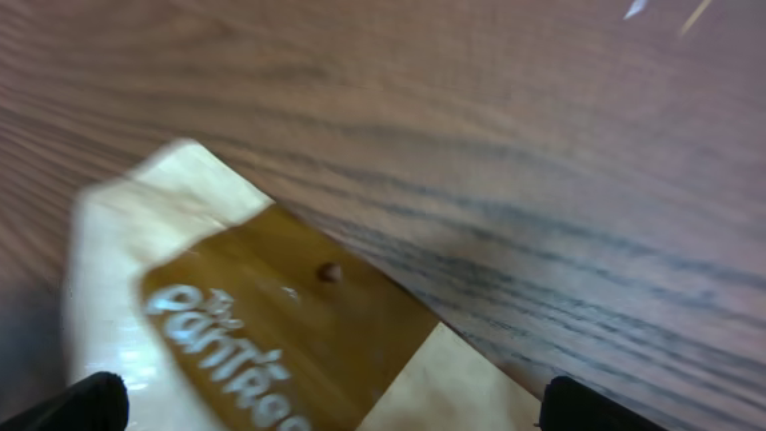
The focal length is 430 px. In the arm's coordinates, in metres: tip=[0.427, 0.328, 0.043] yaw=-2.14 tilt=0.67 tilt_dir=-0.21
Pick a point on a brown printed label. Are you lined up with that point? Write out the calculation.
Brown printed label: pixel (294, 331)
Where the gripper would land, going straight down: (375, 373)
Error right in the picture: about -0.027 m
Error up in the picture: about 0.012 m
Picture right, in the arm's axes = (cos(yaw), sin(yaw)) = (cos(-2.14), sin(-2.14)) = (-0.539, -0.842)
Picture up, in the arm's axes = (-sin(yaw), cos(yaw)) = (0.842, -0.539)
Move = error right * picture right + error up * picture up = -0.027 * (-0.539, -0.842) + 0.012 * (0.842, -0.539) = (0.025, 0.016) m
Target = tip + move = (0.427, 0.328) + (0.025, 0.016) = (0.452, 0.344) m
Distance to move = sqrt(0.025^2 + 0.016^2) = 0.030 m
Lined up (within 0.02 m)? 0.030 >= 0.02, so no
